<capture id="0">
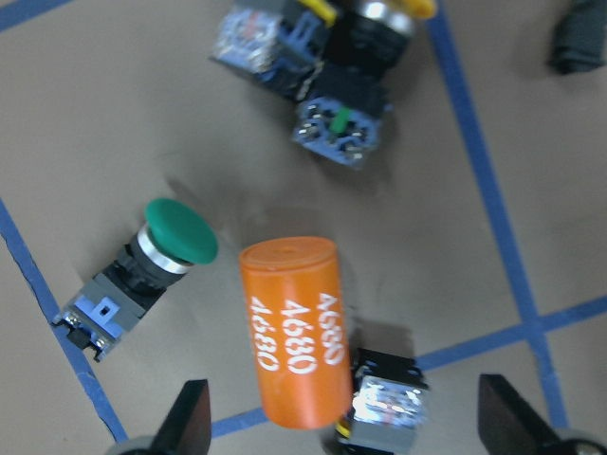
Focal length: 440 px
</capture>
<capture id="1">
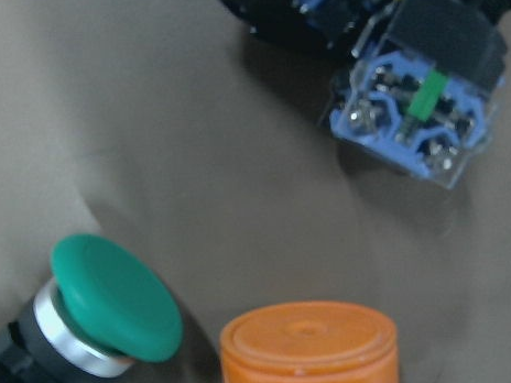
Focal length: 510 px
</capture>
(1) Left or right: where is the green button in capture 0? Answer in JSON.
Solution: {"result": "left"}
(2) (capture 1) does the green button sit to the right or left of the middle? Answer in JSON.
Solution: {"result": "left"}
